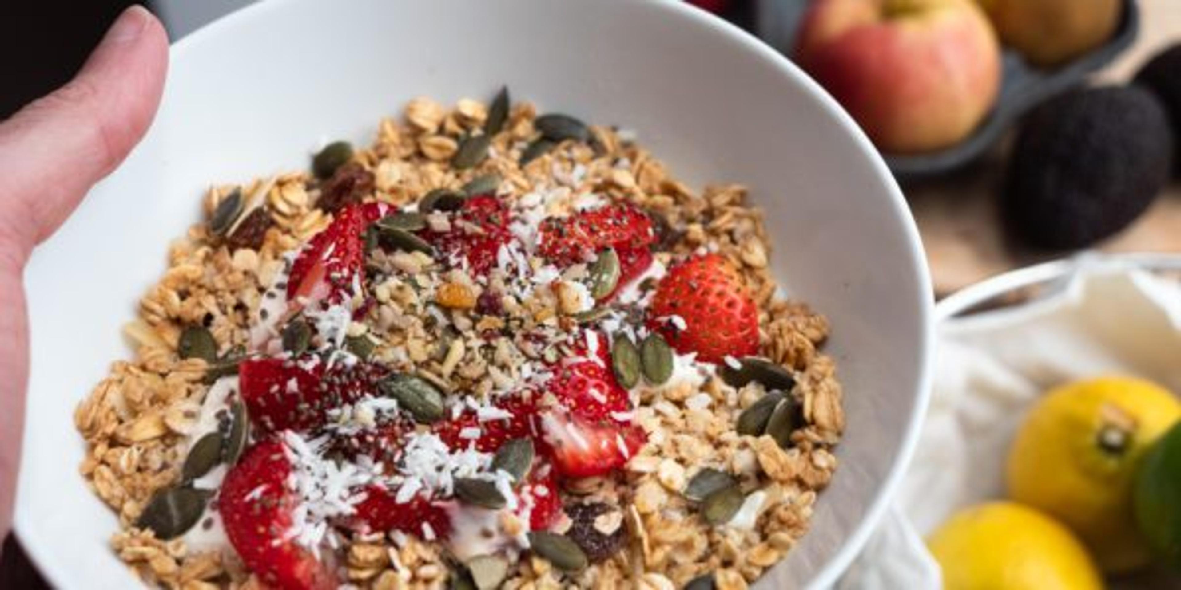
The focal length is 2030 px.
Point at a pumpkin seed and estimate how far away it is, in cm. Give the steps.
Position in the image: (174, 511)
Edges: (138, 526), (213, 492)
Size in the image = √((213 - 138)² + (526 - 492)²) = 82 px
Physical size ≈ 1.8 cm
Depth = focal length · physical size / size in the image = 2030 · 1.8 / 82 = 44.6 cm
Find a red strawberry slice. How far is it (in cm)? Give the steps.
Position in the image: (301, 391)
Edges: (242, 398), (384, 374)
Size in the image = √((384 - 242)² + (398 - 374)²) = 144 px
Physical size ≈ 3.2 cm
Depth = focal length · physical size / size in the image = 2030 · 3.2 / 144 = 45.1 cm
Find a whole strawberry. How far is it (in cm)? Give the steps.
Position in the image: (706, 309)
Edges: (665, 275), (756, 352)
Size in the image = √((756 - 665)² + (352 - 275)²) = 119 px
Physical size ≈ 2.8 cm
Depth = focal length · physical size / size in the image = 2030 · 2.8 / 119 = 47.8 cm
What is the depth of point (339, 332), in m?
0.453
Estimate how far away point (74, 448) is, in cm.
45.1
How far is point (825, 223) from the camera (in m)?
0.488
